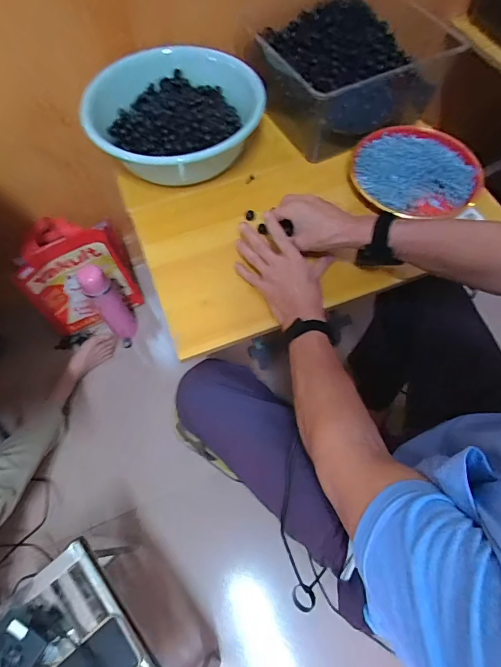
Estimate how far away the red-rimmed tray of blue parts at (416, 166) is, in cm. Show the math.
Opposite edges: (349, 173), (484, 174)
True size ≈ 22.7 cm
Apparent size = √((484 − 349)² + (174 − 173)²) = 135 px
Focal length ≈ 390 px
Depth = focal length × true size ÷ apparent size = 390 × 22.7 ÷ 135 = 65.6 cm
